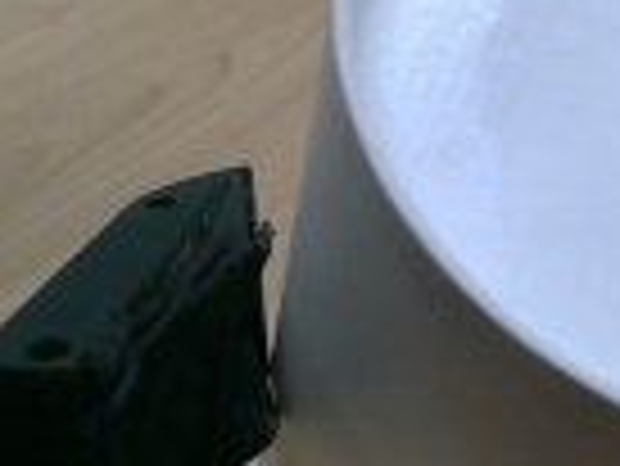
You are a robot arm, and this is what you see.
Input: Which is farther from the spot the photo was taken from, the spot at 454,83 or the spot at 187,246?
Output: My answer is the spot at 187,246.
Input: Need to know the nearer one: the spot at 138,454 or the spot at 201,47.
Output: The closer one is the spot at 138,454.
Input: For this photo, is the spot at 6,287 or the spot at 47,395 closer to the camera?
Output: The spot at 47,395, by the look of it.
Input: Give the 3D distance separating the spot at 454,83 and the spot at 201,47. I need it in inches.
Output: Somewhere around 12.8 in.
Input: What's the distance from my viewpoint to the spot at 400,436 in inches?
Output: 2.9 in, roughly.
